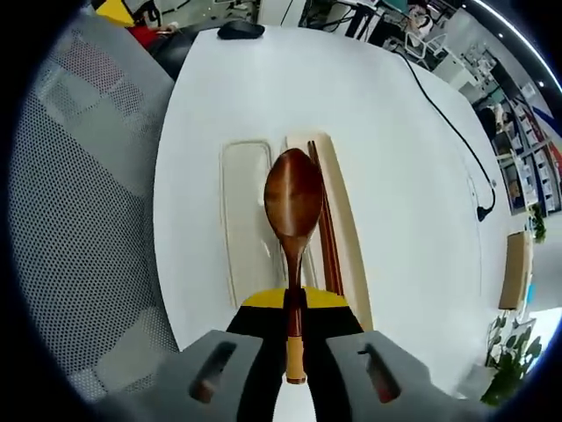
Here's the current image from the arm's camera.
How much extra depth does the spot at (164, 221) have over the spot at (284, 212), in meters? Reply in plain English.

Around 0.037 metres, I think.

Compute the norm of the vector from the spot at (221, 170) to the spot at (164, 221). I need it in meters. Reply in plain English.

It's about 0.081 metres.

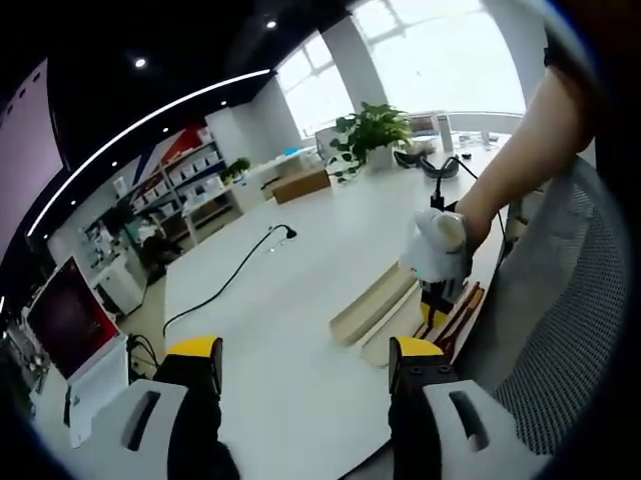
How much extra depth does the spot at (156, 233) have over the spot at (459, 120), in meters? Reply in plain English.

Around 1.660 metres, I think.

Compute the norm of the vector from the spot at (218, 135) to the spot at (338, 103). I need it in meters. Reply in plain English.

It's about 3.090 metres.

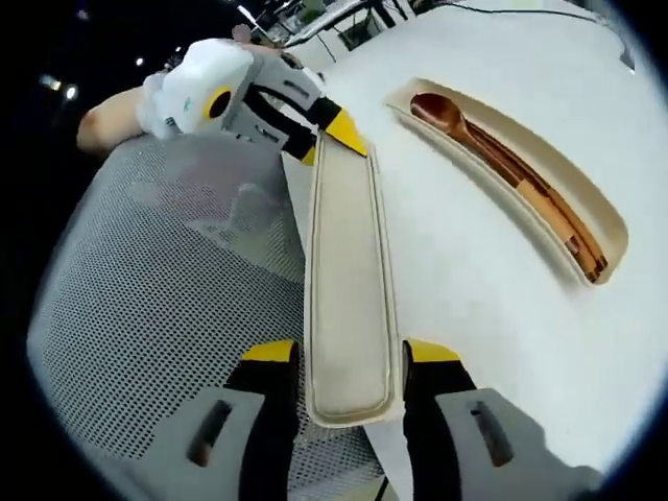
How much extra depth does the spot at (342, 227) have over the spot at (523, 316), in meters? Reply in plain English.

Around 0.053 metres, I think.

Compute the norm of the vector from the spot at (523, 316) to the spot at (518, 195). I need it in meters. Reply in plain English.

It's about 0.070 metres.

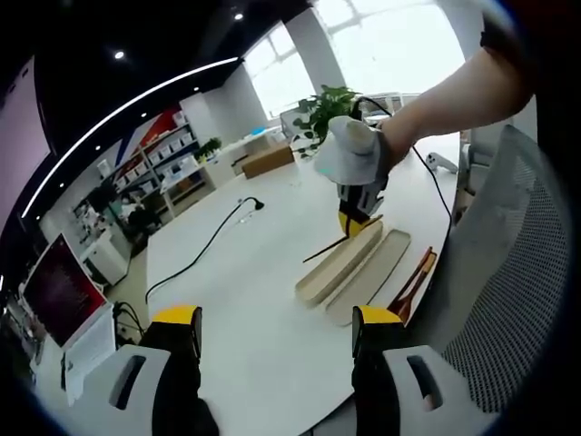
How much extra depth does the spot at (123, 196) have over the spot at (329, 346), in meters? Reply in plain English.

Around 3.387 metres, I think.

Compute the norm of the vector from the spot at (123, 196) to the spot at (177, 187). I need it in meters. Reply in plain English.

It's about 1.686 metres.

